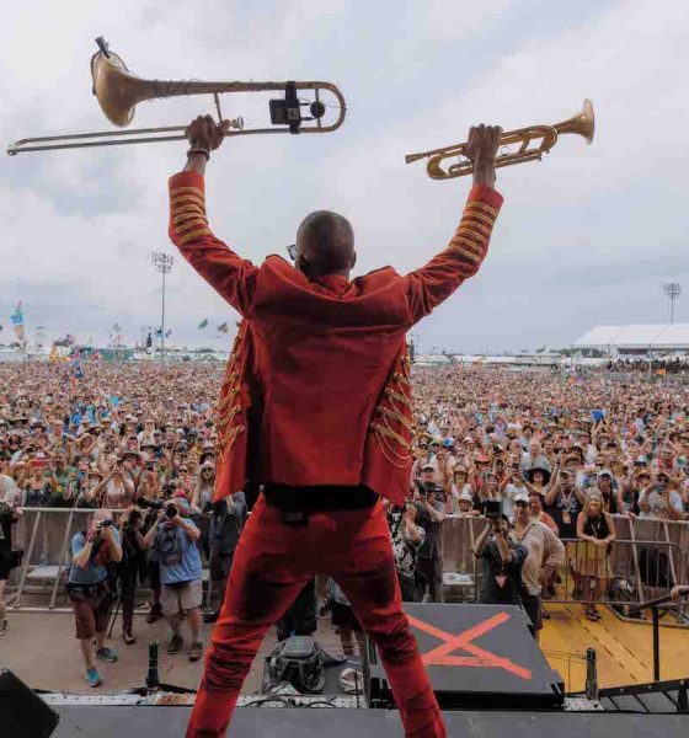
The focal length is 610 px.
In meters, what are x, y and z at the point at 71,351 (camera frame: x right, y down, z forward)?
(-28.40, -1.86, 63.84)

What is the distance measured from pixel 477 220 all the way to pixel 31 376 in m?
39.9

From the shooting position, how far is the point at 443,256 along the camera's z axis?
2107 mm

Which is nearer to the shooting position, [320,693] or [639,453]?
[320,693]

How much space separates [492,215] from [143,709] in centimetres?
258

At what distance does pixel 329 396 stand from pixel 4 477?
23.5ft

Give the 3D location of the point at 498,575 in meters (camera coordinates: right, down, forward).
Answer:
(1.41, 1.89, 5.61)

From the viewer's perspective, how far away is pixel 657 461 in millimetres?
10031

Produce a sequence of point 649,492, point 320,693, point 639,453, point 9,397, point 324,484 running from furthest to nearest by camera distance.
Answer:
point 9,397 → point 639,453 → point 649,492 → point 320,693 → point 324,484

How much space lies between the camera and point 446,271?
2082mm

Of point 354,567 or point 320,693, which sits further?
point 320,693

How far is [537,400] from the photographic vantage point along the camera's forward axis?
25.8m

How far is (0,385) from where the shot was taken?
29141 mm

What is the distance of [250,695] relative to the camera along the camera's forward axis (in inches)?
126

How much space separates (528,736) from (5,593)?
276 inches

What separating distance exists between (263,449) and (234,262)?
0.60 meters

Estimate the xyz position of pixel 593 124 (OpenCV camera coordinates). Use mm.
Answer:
(1068, -1047, 2627)

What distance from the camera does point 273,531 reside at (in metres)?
1.93

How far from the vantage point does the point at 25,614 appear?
276 inches

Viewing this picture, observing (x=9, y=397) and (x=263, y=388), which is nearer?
(x=263, y=388)

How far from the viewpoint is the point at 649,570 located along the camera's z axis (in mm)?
7410

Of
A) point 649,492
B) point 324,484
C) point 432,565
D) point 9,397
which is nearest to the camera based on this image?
point 324,484

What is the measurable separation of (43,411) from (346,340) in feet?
58.0
